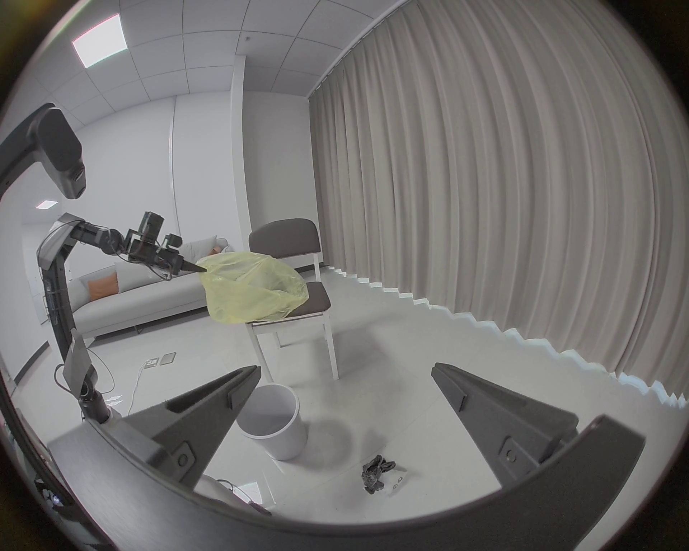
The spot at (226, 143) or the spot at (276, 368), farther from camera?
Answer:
the spot at (226, 143)
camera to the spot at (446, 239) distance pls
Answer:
4.2 ft
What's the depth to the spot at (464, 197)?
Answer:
3.4 ft
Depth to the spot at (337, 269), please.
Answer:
9.5 ft
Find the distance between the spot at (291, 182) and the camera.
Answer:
8.5 ft
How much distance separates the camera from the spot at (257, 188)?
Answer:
7.8 ft
